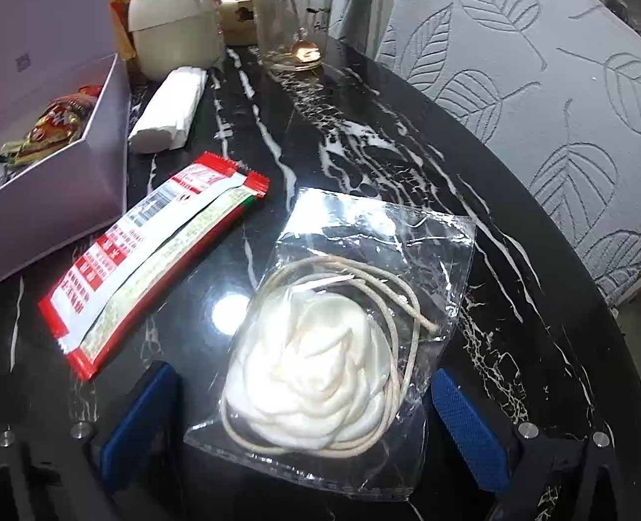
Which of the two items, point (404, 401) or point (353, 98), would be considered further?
point (353, 98)

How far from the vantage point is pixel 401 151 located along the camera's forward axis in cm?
20.2

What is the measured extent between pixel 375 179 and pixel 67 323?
0.615ft

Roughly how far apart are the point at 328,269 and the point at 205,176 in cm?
8.9

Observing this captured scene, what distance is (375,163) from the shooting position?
190 mm

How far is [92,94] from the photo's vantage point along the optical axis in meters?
0.199

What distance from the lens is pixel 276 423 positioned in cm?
8.9

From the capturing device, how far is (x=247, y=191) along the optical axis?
15.6 centimetres

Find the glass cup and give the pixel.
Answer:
[292,21]

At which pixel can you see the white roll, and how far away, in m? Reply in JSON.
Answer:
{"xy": [166, 107], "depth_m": 0.193}

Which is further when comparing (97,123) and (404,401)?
(97,123)

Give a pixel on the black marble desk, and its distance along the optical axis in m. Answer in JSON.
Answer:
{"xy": [352, 147], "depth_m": 0.199}

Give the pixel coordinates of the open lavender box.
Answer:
(28,198)

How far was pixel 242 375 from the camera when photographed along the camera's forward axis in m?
0.099

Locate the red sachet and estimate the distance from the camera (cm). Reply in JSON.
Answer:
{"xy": [154, 257], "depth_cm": 12.7}

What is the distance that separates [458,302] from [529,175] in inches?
7.56

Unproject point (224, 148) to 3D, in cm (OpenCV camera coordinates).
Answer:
(-6.4, -7.8, 19.3)

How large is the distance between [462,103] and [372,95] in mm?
114

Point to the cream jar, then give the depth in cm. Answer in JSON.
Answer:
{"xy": [173, 28], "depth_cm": 21.2}

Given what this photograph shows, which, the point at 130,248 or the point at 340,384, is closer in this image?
the point at 340,384

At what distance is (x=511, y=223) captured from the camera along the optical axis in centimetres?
17.1

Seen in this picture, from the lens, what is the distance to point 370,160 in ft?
0.629

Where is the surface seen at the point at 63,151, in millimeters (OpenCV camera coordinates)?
(-124, -56, 104)
